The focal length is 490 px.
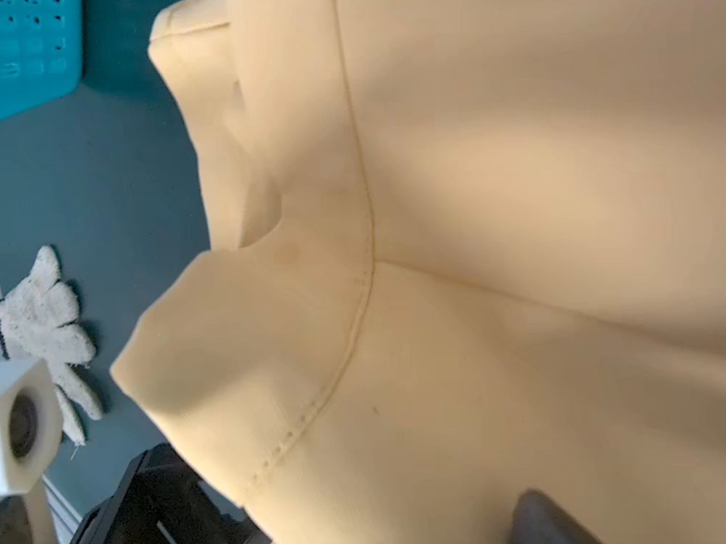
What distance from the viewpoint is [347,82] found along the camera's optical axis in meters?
0.13

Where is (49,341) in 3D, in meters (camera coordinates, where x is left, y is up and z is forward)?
(0.269, -0.057, 0.378)

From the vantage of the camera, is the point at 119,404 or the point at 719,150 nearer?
the point at 719,150

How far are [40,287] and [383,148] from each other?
36.4 cm

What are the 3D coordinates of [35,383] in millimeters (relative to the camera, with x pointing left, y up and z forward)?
(103, -33, 138)

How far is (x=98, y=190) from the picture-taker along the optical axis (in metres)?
0.28

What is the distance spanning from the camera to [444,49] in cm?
12.0

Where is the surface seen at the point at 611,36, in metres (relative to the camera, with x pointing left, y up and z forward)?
(-0.048, 0.045, 0.108)

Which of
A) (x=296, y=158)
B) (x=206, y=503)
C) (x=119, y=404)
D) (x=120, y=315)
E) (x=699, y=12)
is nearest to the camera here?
(x=699, y=12)

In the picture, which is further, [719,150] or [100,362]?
[100,362]

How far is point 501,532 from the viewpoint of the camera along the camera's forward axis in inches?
4.14

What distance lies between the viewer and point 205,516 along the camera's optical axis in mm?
203

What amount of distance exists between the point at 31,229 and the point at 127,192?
0.603 feet

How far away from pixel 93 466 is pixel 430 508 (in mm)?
420

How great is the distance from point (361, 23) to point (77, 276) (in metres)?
0.30

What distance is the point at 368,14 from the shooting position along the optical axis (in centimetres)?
12.3

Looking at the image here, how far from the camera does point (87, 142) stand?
27.0cm

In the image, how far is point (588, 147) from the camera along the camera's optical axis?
0.381 feet

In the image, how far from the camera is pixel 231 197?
18.3 centimetres

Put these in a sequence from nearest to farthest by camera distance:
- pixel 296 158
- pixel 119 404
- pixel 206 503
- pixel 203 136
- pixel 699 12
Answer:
pixel 699 12 → pixel 296 158 → pixel 203 136 → pixel 206 503 → pixel 119 404

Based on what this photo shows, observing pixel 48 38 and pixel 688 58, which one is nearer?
pixel 688 58

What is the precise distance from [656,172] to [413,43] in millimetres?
58

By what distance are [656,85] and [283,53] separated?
8.9 centimetres
